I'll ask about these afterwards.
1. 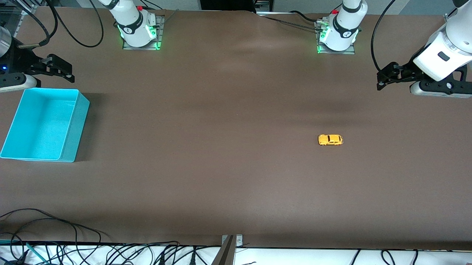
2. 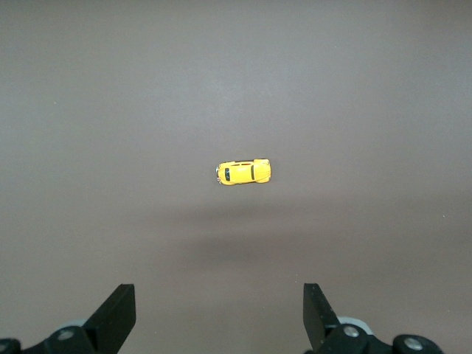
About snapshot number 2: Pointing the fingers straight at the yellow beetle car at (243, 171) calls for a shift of 0.020 metres to the right and 0.043 metres up.
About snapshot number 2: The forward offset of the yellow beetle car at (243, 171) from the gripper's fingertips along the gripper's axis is 0.400 metres.
